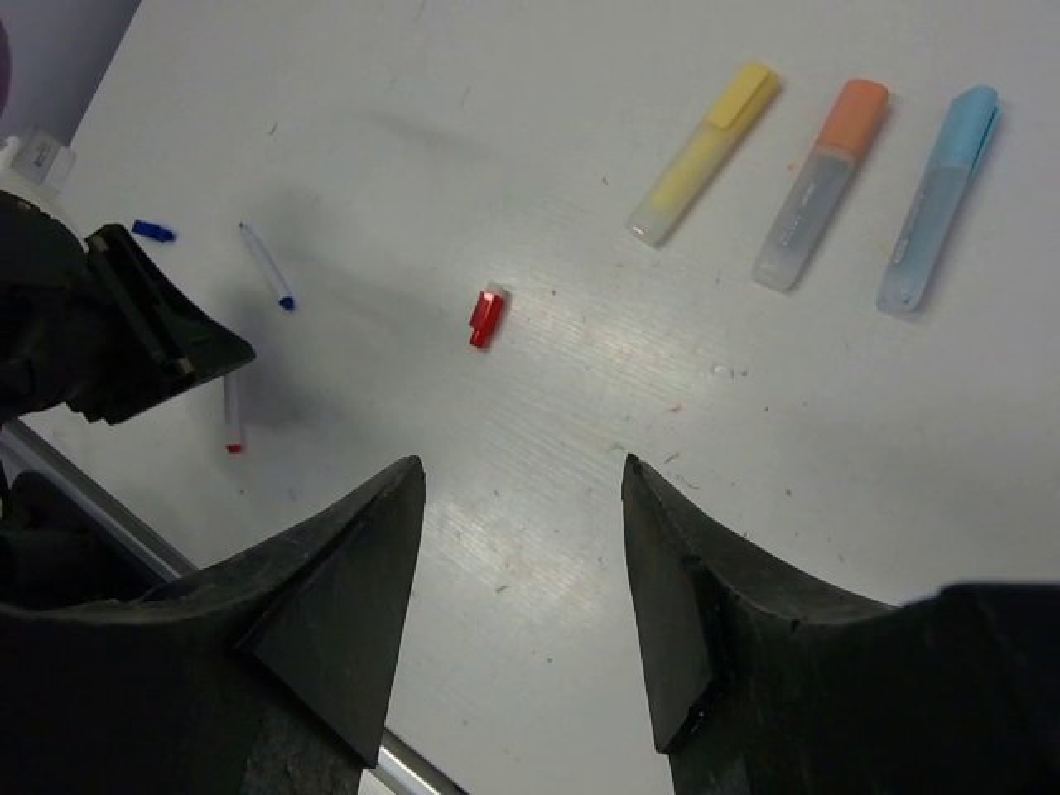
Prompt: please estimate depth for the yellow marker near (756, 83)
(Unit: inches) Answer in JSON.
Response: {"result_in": 14.4}

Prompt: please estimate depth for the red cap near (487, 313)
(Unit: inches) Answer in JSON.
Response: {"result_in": 15.8}

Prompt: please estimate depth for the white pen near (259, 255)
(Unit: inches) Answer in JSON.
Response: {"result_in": 19.1}

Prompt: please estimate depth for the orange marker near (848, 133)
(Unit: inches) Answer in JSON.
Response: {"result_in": 13.5}

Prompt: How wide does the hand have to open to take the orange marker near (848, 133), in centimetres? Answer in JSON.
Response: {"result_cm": 2.4}

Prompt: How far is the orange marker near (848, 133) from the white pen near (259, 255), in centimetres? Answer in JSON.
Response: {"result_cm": 40.2}

